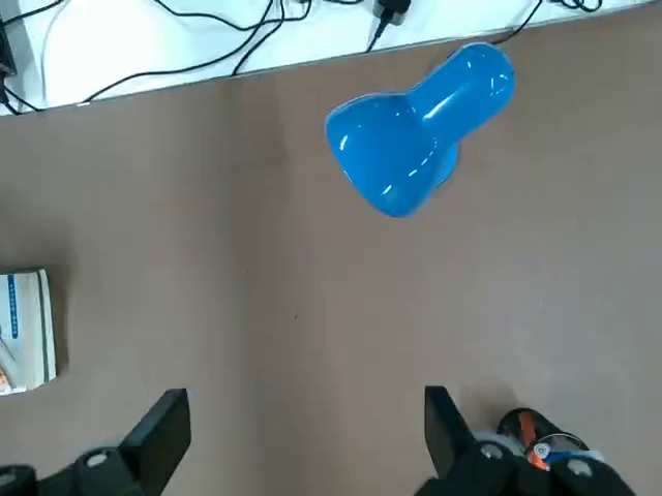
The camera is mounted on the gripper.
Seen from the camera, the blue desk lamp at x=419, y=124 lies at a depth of 292 mm.
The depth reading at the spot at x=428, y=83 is 290 mm.
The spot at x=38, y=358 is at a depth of 591 mm.
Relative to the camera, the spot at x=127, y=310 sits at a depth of 614 mm.
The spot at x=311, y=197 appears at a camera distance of 615 mm.
